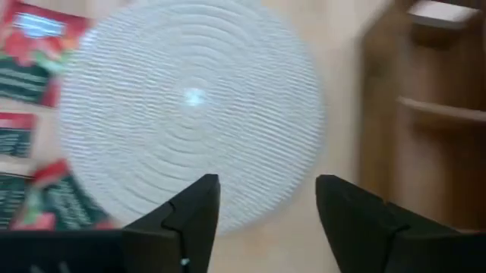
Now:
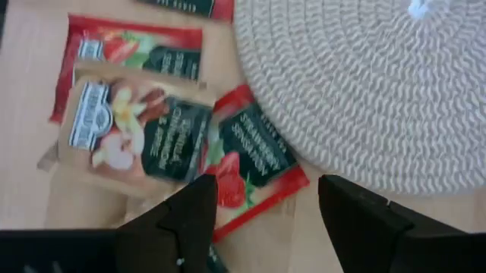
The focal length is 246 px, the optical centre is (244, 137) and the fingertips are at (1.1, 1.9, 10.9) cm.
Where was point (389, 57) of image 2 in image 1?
[174, 134]
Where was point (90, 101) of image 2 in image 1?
out of view
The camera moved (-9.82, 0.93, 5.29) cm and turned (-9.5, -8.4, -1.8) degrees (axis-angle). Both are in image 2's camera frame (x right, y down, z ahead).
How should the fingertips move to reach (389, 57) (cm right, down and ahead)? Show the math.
Same point in image 1: (174, 134)
Lens distortion: small
With the camera's turn undone = (174, 134) rotated by (9.5, 8.4, 1.8) degrees = (212, 92)
Shift in x = 212 − 389 = -177 px
Pixels from centre = 212 − 244 = -32 px
Depth = (focal length × move right − pixels from centre × move ahead) ÷ shift = (246 × (-9.82) − (-32) × 5.29) ÷ (-177) = (-2415.72 − (-169.28)) ÷ (-177) = -2246.44 ÷ (-177) = 12.7 cm
Right of the camera = (x − centre x) × depth ÷ focal length = (389 − 244) × 12.7 ÷ 246 = 7.5 cm
Down from the camera = (y − centre y) × depth ÷ focal length = (57 − 137) × 12.7 ÷ 246 = -4.1 cm
From the fingertips = (right, down, depth) − fingertips = (7.5, -4.1, 12.7) − (1.1, 1.9, 10.9) = (6.4, -6.0, 1.8) cm
Between the fingers? no
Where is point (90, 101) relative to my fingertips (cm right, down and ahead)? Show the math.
Same point in image 1: out of view, so can't triangulate
Depth ≈ 12.4 cm
Right of the camera = (x − centre x) × depth ÷ focal length = (90 − 244) × 12.4 ÷ 246 = -7.8 cm
Down from the camera = (y − centre y) × depth ÷ focal length = (101 − 137) × 12.4 ÷ 246 = -1.8 cm
From the fingertips = (right, down, depth) − fingertips = (-7.8, -1.8, 12.4) − (1.1, 1.9, 10.9) = (-8.9, -3.7, 1.5) cm
Between the fingers? no
